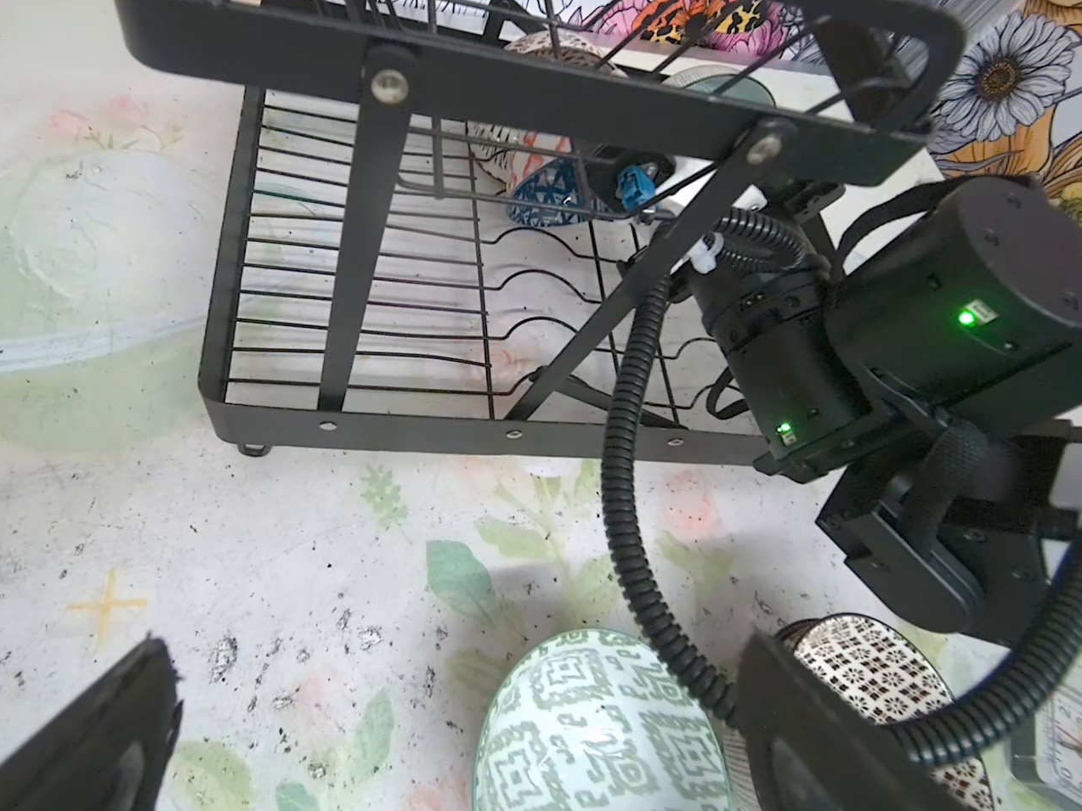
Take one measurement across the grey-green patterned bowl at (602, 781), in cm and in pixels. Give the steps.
Real size ~ 11.3 cm
Opposite edges: (478, 752), (722, 752)
Size in the image = 722 - 478 = 244 px
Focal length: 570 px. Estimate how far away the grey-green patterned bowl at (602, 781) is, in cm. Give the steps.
Distance = focal length * real size / size in the image = 570 * 11.3 / 244 = 26.4 cm
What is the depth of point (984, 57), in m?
0.651
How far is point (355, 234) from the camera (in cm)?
16.5
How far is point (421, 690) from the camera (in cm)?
29.0
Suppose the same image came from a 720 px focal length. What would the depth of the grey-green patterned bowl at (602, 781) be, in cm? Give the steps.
Distance = focal length * real size / size in the image = 720 * 11.3 / 244 = 33.3 cm
